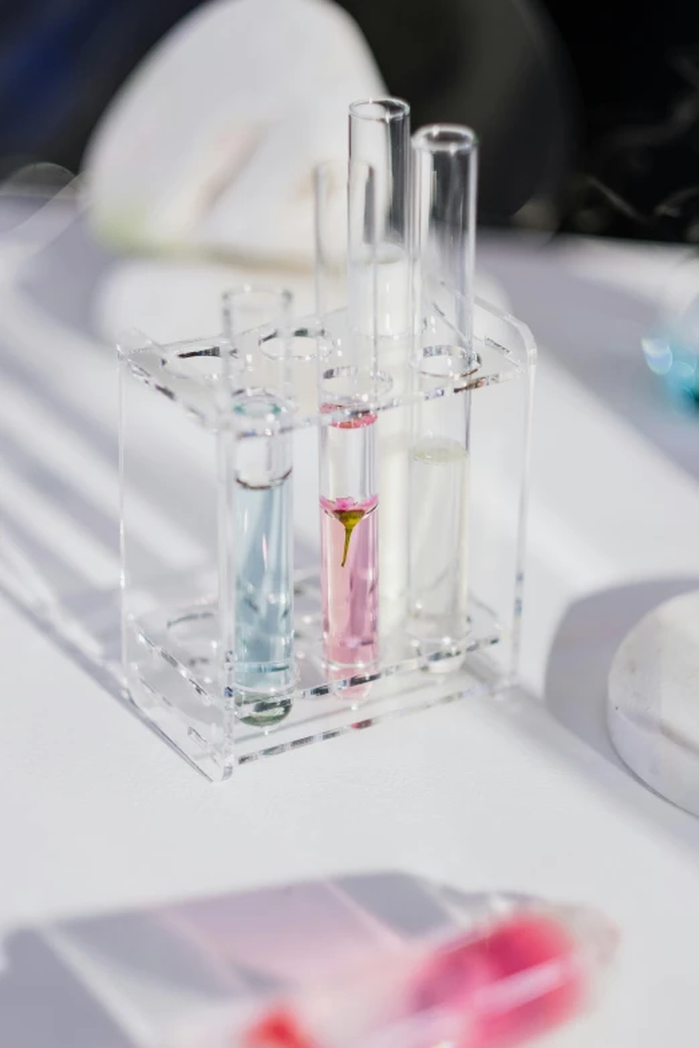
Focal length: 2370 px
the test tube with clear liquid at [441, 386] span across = 0.5 in.
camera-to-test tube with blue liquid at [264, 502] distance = 23.2 in.
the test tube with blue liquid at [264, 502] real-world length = 4.3 in.
